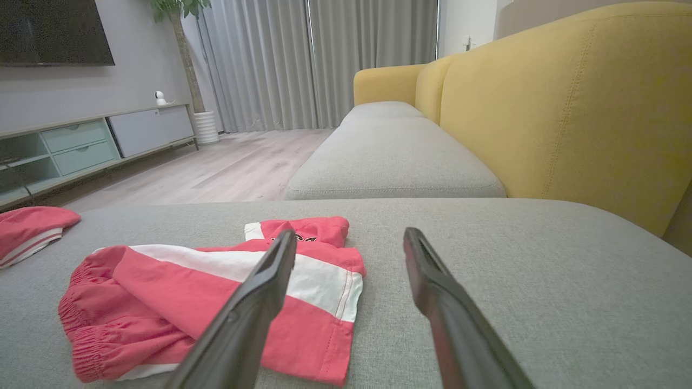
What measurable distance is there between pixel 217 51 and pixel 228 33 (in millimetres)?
281

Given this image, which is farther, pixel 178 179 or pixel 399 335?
pixel 178 179

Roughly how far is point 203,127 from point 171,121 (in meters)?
0.557

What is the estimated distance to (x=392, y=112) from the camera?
1.760 m

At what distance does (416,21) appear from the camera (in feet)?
10.119

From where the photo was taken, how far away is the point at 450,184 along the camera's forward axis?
2.005ft

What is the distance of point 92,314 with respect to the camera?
0.717ft

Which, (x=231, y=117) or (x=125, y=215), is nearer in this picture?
(x=125, y=215)

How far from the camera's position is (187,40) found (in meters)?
3.148

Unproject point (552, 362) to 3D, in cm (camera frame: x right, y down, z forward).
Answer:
(14.8, 10.5, 18.5)

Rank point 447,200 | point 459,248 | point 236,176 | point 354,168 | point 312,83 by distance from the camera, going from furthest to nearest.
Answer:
1. point 312,83
2. point 236,176
3. point 354,168
4. point 447,200
5. point 459,248

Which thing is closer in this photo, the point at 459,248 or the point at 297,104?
the point at 459,248

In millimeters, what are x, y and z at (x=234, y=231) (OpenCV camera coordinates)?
(-157, 22, 375)

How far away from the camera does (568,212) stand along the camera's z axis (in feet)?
1.296

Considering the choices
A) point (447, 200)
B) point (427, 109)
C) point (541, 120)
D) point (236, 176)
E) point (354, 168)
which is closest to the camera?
point (447, 200)

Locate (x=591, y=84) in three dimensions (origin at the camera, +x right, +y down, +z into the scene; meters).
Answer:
(0.424, -0.228, 0.439)

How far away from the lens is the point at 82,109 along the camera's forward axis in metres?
2.028

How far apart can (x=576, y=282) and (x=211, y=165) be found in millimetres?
2520

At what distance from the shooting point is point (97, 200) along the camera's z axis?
1696mm

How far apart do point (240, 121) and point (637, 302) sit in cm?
430.8

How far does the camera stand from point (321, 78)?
3478mm

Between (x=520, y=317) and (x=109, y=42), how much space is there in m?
3.388

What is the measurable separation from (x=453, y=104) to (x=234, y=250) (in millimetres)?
1228
